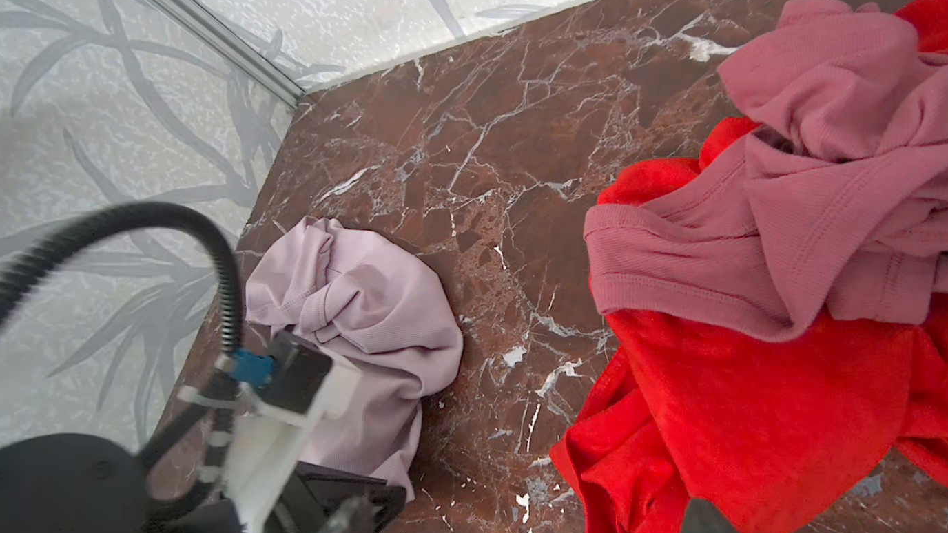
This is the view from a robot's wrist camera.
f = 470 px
### Is the red cloth @ (747, 423) positioned to the left or right of the gripper in this frame?
right

### Tell me how much farther the gripper must advance to line up with the red cloth @ (747, 423). I need it in cm.
10.1

